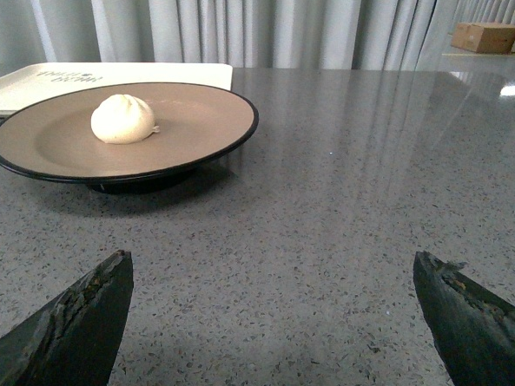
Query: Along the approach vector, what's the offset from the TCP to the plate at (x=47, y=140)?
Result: 20.9 cm forward.
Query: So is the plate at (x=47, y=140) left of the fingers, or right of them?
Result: Pretty sure it's left.
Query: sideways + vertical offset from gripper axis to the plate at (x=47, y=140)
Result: The gripper should go 17.9 cm left and 5.1 cm down.
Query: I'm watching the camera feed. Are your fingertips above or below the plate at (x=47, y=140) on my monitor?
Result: In the photo, the fingertips are below the plate at (x=47, y=140).
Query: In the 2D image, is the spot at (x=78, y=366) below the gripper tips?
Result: Yes.
